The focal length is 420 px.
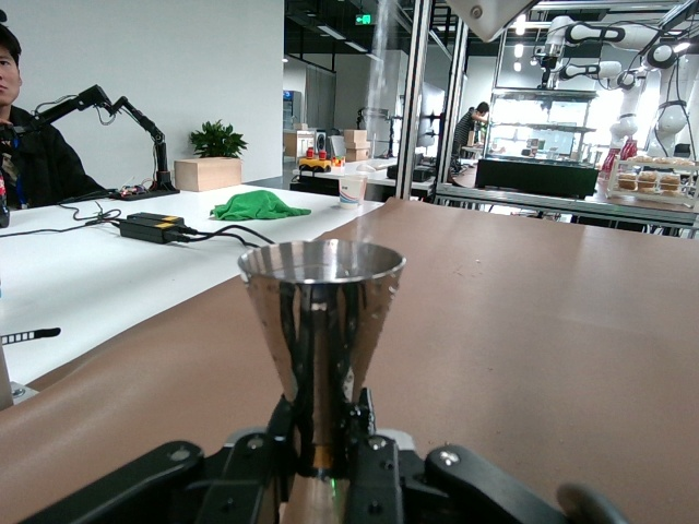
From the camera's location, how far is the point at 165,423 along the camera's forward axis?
0.316 meters

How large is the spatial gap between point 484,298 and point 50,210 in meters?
0.996

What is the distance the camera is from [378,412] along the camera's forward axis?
348 mm

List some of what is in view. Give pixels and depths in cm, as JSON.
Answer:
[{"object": "shiny steel hourglass jigger", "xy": [323, 289], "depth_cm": 9.9}]

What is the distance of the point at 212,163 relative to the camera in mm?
1387

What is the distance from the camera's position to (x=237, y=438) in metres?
0.124

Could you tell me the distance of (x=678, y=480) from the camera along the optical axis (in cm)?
29.7

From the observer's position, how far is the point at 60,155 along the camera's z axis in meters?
1.536

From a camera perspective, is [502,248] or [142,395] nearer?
[142,395]

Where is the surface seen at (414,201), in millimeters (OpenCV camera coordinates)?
(202, -214, 1387)

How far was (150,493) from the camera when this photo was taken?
9.8 centimetres

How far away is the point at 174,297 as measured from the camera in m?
0.551

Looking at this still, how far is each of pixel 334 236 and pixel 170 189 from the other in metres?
0.679

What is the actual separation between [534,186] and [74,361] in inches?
73.51

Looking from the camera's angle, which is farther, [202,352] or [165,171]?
[165,171]

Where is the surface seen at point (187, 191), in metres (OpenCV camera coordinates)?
(-0.519, -0.236, 1.323)

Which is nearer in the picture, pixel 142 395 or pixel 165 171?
pixel 142 395

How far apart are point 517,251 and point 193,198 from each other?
89.5 centimetres
